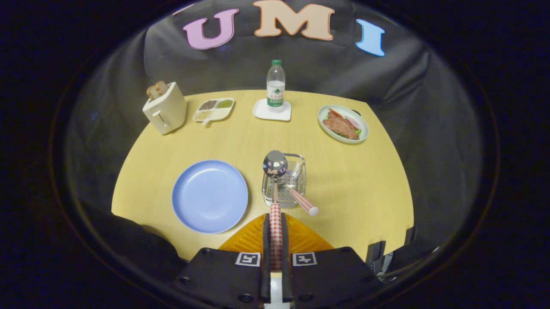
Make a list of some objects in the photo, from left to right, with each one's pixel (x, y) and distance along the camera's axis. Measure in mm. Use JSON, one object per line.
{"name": "white toaster", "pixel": [166, 113], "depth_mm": 355}
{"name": "blue plate", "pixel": [209, 196], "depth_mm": 310}
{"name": "white divided spice dish", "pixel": [216, 109], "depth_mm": 482}
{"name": "white square plate", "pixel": [260, 110], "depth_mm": 499}
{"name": "plastic water bottle", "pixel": [276, 80], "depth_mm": 370}
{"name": "round plate", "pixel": [323, 112], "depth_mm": 474}
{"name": "red meat", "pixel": [339, 125], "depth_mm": 420}

